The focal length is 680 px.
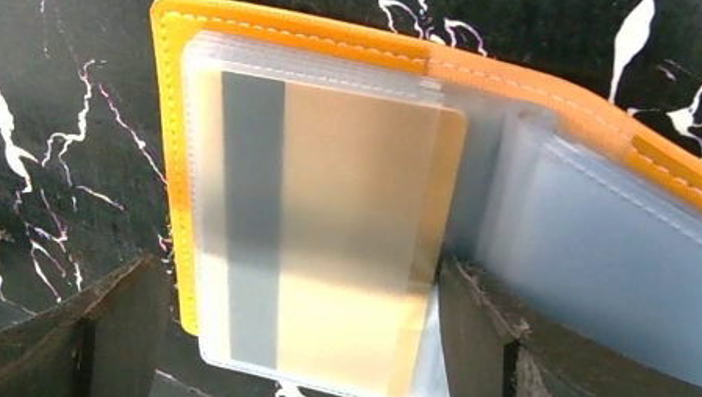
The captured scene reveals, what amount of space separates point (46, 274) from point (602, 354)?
0.654ft

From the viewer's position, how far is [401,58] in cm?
12.8

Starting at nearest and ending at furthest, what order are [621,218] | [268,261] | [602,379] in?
[602,379] → [621,218] → [268,261]

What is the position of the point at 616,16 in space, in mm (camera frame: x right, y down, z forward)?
(44, -30, 112)

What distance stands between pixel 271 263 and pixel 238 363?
40 millimetres

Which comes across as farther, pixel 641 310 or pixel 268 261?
pixel 268 261

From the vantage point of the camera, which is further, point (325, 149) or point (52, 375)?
point (325, 149)

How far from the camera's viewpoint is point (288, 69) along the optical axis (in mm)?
129

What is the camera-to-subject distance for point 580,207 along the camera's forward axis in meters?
0.108

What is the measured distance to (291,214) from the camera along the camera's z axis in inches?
5.78

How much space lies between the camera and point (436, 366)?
0.161m

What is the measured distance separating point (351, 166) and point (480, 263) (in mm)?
32

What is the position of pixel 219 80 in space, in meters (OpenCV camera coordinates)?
(-0.026, -0.023, 0.133)

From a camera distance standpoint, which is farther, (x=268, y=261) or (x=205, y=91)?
(x=268, y=261)

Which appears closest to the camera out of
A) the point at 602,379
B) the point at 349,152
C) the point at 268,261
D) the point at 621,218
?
the point at 602,379

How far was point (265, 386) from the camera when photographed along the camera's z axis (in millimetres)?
213

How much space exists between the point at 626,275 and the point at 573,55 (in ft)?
0.128

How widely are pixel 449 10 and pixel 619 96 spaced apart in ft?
0.110

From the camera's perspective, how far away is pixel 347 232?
0.477ft

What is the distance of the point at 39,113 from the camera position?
0.614ft

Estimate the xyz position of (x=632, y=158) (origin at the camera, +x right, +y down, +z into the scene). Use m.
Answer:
(0.042, -0.006, 0.103)

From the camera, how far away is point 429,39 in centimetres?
12.8

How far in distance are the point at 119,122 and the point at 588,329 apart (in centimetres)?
12.4
